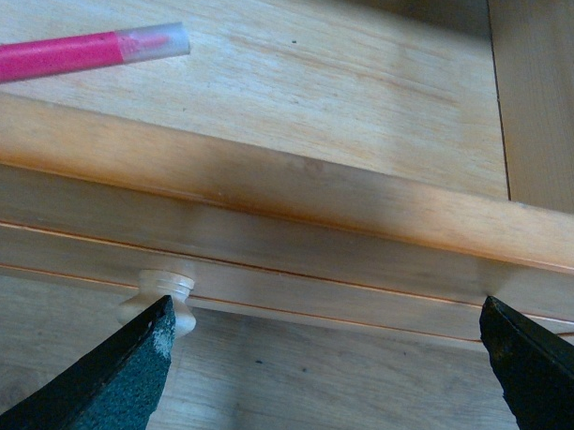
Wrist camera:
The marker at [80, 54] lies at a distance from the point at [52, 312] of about 34.1 cm.
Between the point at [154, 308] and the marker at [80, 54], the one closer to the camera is the point at [154, 308].
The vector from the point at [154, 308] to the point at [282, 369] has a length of 37.9 cm.
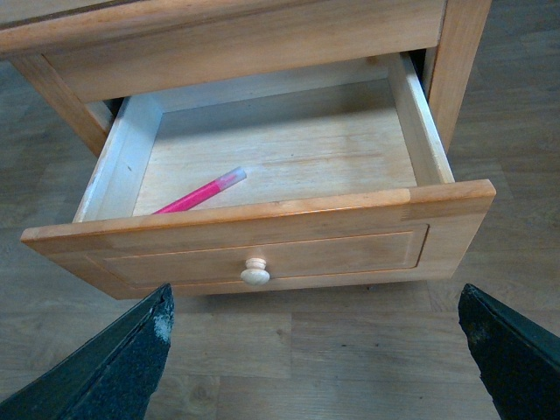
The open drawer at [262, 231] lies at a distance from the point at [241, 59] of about 17.5 cm.
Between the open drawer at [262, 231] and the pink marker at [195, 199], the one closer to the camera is the open drawer.
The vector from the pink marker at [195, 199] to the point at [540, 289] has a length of 56.9 cm.
